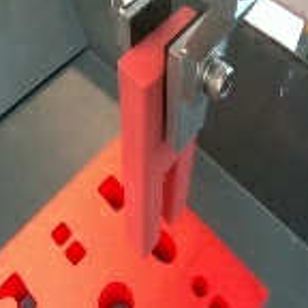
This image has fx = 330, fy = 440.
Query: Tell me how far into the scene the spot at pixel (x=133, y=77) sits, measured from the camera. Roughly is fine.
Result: That's 12 centimeters.
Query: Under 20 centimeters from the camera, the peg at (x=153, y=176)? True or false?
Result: true
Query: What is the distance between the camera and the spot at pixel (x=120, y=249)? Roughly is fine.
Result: Depth: 36 centimeters.
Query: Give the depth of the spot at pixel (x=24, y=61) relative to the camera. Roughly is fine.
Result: About 52 centimeters from the camera.
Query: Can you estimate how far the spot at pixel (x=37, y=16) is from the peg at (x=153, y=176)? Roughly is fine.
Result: Just about 45 centimeters.
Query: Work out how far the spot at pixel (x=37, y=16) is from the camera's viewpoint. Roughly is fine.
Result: 53 centimeters.
